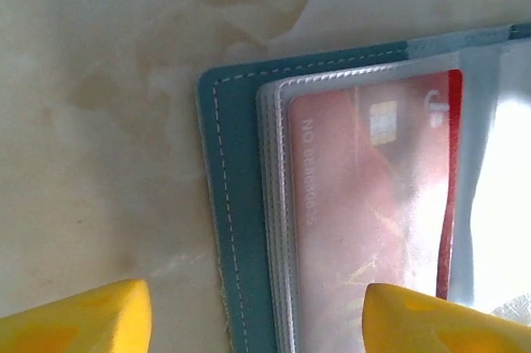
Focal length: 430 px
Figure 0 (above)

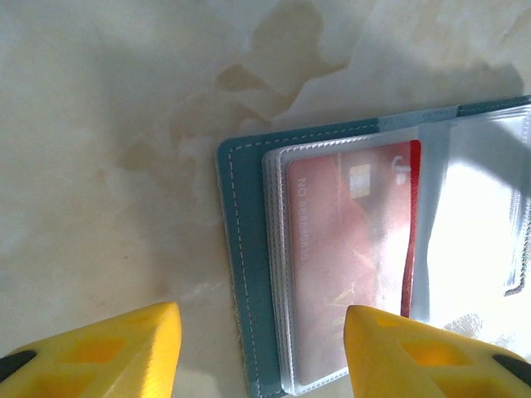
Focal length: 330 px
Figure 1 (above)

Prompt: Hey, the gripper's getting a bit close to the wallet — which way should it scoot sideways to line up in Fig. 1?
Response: Right

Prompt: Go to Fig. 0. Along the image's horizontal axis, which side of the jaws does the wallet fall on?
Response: Right

